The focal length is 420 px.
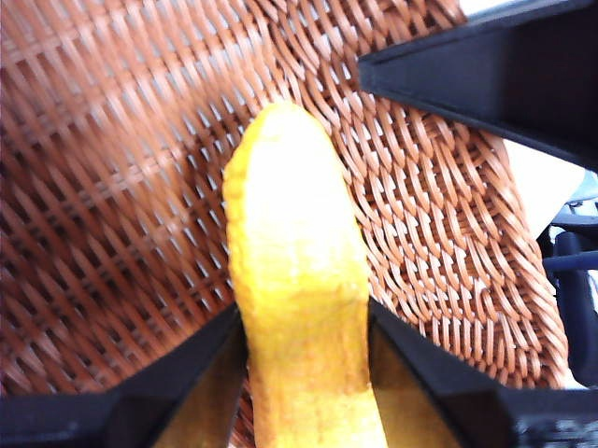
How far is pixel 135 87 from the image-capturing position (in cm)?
14.0

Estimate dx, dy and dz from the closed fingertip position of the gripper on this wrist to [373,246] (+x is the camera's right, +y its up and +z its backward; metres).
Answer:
(0.031, 0.017, -0.060)

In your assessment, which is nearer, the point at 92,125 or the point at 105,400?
the point at 105,400

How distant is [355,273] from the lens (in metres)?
0.12

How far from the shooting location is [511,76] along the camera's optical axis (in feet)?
0.43

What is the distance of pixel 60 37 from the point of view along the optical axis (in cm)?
12.7

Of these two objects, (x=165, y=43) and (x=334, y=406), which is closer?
(x=334, y=406)

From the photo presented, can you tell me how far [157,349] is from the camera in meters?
0.12

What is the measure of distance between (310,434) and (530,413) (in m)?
0.07

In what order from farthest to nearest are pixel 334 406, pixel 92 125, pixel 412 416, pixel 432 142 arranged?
1. pixel 432 142
2. pixel 92 125
3. pixel 334 406
4. pixel 412 416

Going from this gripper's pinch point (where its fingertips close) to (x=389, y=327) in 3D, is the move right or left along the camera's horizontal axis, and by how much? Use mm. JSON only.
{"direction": "right", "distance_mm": 21}

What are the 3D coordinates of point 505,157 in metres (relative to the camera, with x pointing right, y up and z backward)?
(0.072, 0.025, -0.155)

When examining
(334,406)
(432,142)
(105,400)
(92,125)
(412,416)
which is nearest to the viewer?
(105,400)

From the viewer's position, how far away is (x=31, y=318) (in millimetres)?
134

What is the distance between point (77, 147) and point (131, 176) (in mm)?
18

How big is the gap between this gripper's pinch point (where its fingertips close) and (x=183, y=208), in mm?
59

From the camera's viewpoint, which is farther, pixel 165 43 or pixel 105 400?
pixel 165 43

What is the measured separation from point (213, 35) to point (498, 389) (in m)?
0.14

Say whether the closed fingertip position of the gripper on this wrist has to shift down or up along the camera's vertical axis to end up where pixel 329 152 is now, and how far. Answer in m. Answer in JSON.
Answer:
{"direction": "up", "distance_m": 0.048}

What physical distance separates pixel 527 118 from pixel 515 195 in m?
0.04

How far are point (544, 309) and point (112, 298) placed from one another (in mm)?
173

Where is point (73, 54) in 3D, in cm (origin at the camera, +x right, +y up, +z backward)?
(-7.0, 5.2, -12.9)

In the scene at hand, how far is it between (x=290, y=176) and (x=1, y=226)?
0.09 metres

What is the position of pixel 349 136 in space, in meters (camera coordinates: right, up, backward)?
(0.018, 0.036, -0.173)

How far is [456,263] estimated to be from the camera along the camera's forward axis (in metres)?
0.19

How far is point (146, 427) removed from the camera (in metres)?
0.07

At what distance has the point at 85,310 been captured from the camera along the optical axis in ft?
0.47
